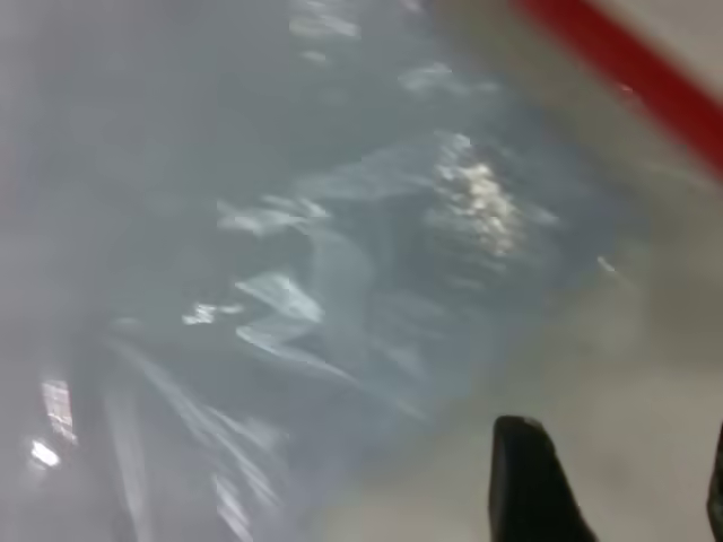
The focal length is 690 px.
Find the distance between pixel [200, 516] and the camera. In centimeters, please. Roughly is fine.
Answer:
Roughly 19 centimeters
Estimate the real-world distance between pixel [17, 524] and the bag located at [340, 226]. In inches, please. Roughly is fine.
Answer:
Roughly 5 inches
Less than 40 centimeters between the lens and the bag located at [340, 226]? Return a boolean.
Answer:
True
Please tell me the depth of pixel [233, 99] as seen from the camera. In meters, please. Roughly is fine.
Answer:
Roughly 0.17 meters
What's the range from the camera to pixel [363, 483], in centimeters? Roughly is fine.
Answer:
Roughly 18 centimeters
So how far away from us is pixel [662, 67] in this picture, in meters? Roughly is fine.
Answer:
Roughly 0.16 meters
